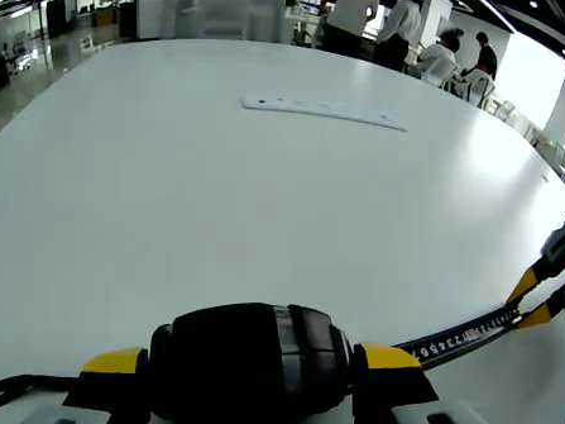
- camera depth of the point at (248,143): 293 millimetres
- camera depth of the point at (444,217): 266 millimetres
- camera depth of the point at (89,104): 329 millimetres
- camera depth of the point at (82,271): 156 millimetres
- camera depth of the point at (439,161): 360 millimetres
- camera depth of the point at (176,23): 766 millimetres
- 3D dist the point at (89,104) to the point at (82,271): 326 millimetres
